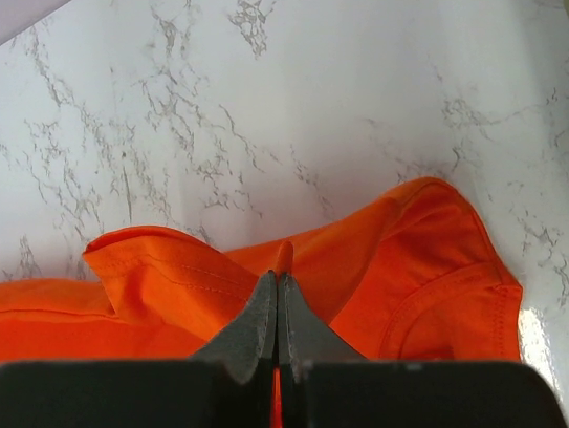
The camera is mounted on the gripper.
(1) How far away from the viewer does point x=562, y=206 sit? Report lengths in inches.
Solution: around 8.9 inches
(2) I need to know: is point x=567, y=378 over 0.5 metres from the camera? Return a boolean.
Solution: false
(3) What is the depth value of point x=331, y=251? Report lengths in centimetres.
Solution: around 19.4 centimetres
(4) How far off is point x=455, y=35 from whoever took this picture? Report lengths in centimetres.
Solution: around 25.7 centimetres
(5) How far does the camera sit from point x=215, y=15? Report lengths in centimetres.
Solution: around 33.7 centimetres
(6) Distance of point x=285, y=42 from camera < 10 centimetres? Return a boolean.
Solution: false
